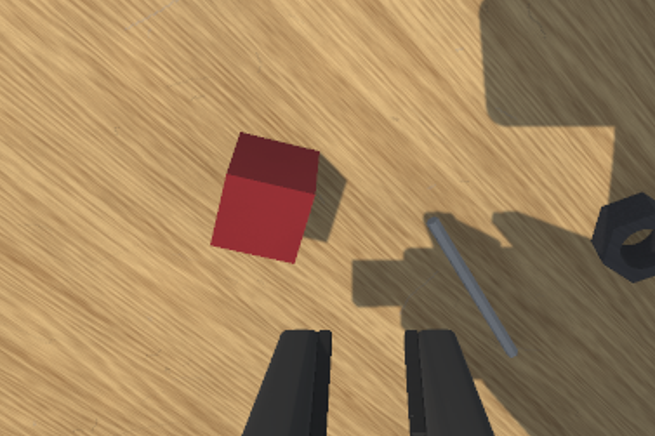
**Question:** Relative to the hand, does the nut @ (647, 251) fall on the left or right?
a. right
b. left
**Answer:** a.

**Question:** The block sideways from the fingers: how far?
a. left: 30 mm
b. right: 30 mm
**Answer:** a.

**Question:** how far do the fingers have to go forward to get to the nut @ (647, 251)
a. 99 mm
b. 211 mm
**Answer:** a.

